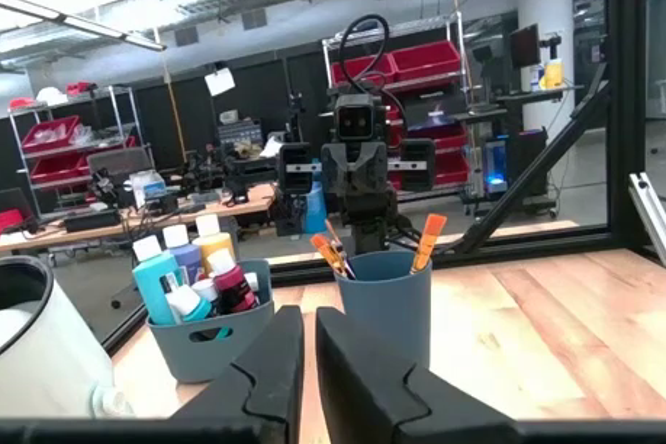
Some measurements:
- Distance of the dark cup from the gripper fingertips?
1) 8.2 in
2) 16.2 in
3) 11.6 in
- 3)
